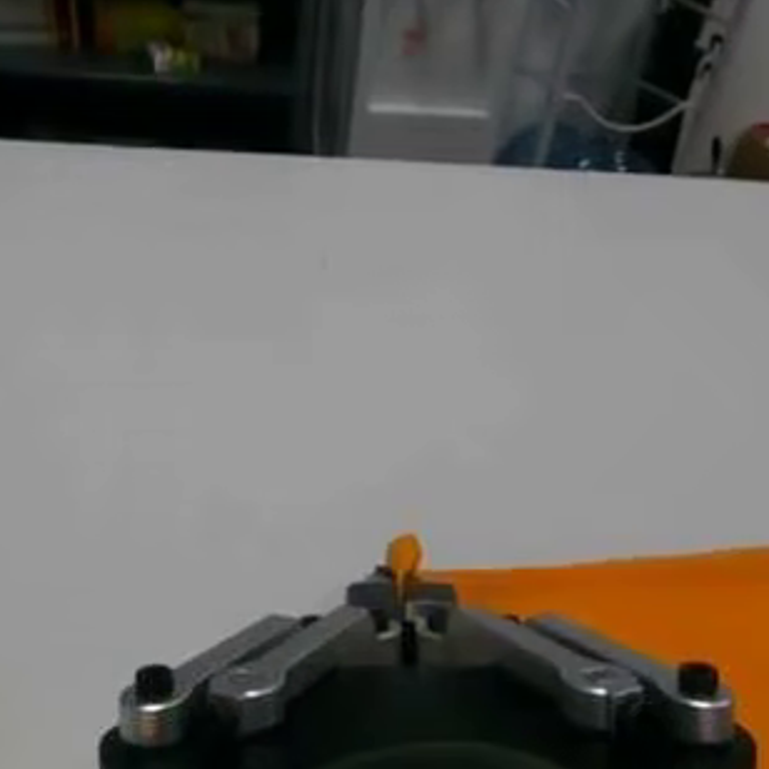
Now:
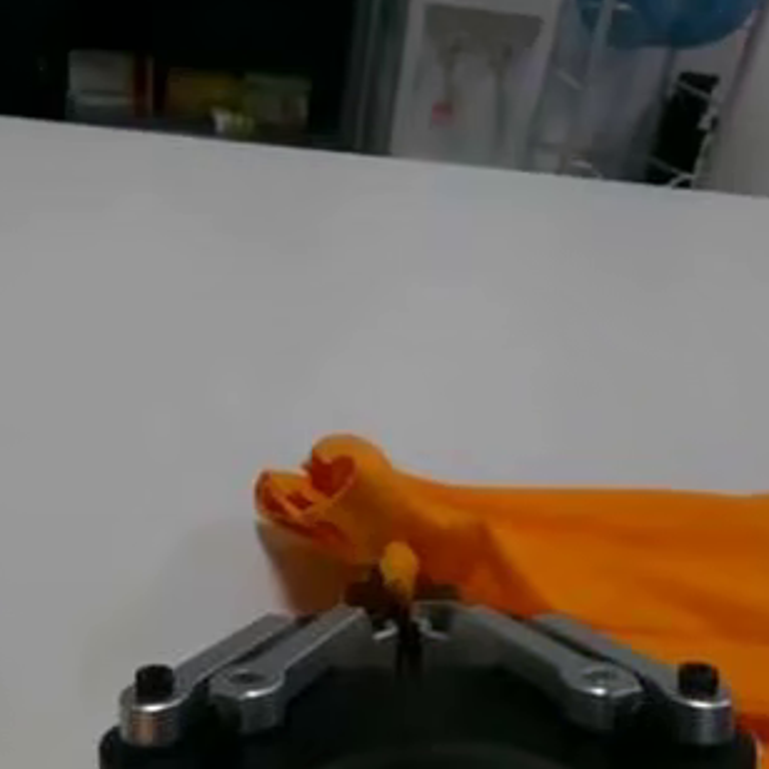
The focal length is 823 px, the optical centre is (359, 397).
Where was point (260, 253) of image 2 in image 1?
[206, 377]
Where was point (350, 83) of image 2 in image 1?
[307, 9]
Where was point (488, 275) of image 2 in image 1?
[552, 386]
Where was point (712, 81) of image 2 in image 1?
out of view
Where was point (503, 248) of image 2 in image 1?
[562, 322]
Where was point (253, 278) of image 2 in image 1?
[195, 438]
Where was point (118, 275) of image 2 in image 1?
out of view
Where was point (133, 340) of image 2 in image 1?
out of view
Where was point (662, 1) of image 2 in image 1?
out of view
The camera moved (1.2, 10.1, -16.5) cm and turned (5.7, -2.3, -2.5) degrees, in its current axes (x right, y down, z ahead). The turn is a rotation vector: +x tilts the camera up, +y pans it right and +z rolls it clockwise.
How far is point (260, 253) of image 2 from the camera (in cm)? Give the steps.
Same point in image 1: (206, 377)
Lens distortion: small
With the camera's turn undone = (206, 377) rotated by (-5.7, 2.3, 2.5) degrees = (239, 453)
Parallax in y = 453 - 253 = 200 px
Pixels from centre = 453 - 397 = 56 px
Depth = (focal length * move down - pixels from centre * move ahead) / parallax = (823 * 10.1 - 56 * (-16.5)) / 200 = (8312.3 - (-924)) / 200 = 9236.3 / 200 = 46.2 cm
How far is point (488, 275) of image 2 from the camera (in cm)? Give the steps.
Same point in image 1: (552, 386)
Lens distortion: small
With the camera's turn undone = (552, 386) rotated by (-5.7, 2.3, 2.5) degrees = (587, 478)
Parallax in y = 478 - 275 = 203 px
Pixels from centre = 478 - 397 = 81 px
Depth = (focal length * move down - pixels from centre * move ahead) / parallax = (823 * 10.1 - 81 * (-16.5)) / 203 = (8312.3 - (-1336.5)) / 203 = 9648.8 / 203 = 47.5 cm
